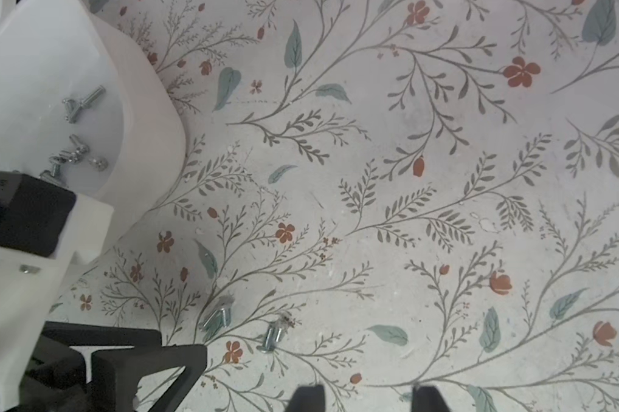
<question>Tell me which way, left or right, the TCP should go for the storage box @ (39, 62).</question>
<answer>Left.</answer>
<question>What vertical jog, in the end effector's frame, puts the fingertips in line with the storage box @ (39, 62) in centimetres? A rough figure will do. Say it as you would aloud.</question>
<answer>Two centimetres up.</answer>
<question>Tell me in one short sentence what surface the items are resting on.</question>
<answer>They are on a pale surface printed with flowers, leaves and branches.</answer>
<question>Find the depth of the storage box @ (39, 62). [centimetres] A rough figure will do. Say it as you would aloud.</question>
<answer>Thirty-three centimetres.</answer>
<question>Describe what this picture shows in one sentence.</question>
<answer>A robot gripper is beside a white container holding some metal screws, with more screws lying on a floral-patterned surface.</answer>
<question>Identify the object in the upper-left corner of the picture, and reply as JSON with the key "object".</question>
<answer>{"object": "white container"}</answer>
